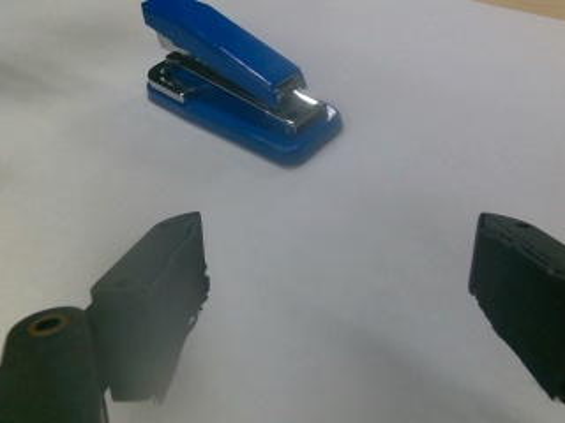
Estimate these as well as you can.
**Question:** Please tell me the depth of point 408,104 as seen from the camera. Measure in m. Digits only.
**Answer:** 0.23

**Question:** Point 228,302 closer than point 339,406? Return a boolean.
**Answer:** False

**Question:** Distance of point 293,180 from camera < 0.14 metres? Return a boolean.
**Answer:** False

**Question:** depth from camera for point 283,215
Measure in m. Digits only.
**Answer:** 0.18

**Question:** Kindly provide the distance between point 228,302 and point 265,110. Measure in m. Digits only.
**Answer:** 0.10

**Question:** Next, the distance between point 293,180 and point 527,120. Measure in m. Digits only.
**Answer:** 0.14

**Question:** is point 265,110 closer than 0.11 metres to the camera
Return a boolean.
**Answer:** False

